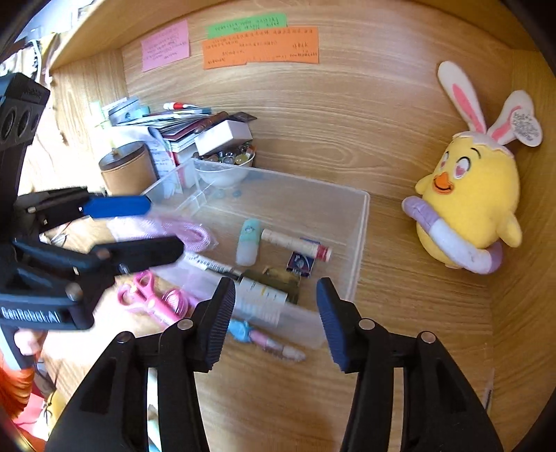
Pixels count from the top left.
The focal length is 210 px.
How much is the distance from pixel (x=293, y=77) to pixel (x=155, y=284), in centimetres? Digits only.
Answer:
35.0
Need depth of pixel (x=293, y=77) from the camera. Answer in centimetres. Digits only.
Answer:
26.9
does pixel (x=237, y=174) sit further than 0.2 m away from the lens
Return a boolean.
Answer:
true
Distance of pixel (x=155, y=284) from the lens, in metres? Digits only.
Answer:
0.228
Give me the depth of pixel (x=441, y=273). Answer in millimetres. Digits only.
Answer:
219
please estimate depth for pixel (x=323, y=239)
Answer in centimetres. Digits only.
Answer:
27.2
